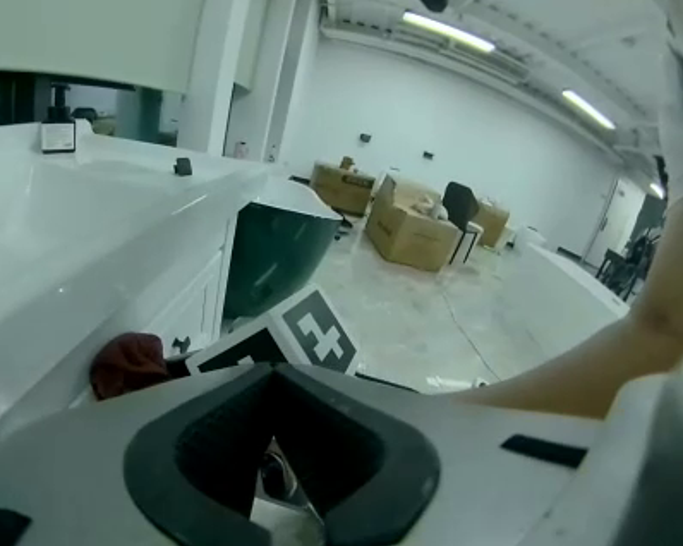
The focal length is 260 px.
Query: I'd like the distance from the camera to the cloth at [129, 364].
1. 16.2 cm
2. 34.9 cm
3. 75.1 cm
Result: 1
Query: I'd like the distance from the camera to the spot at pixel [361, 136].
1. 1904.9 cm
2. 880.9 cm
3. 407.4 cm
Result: 3
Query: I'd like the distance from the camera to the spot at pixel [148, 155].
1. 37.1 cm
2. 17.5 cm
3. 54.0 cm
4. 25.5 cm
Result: 1
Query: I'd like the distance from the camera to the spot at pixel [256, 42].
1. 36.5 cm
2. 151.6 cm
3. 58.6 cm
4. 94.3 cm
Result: 2
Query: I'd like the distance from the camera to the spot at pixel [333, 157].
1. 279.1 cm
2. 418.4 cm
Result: 2
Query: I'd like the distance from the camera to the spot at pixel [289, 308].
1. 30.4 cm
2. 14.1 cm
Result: 2
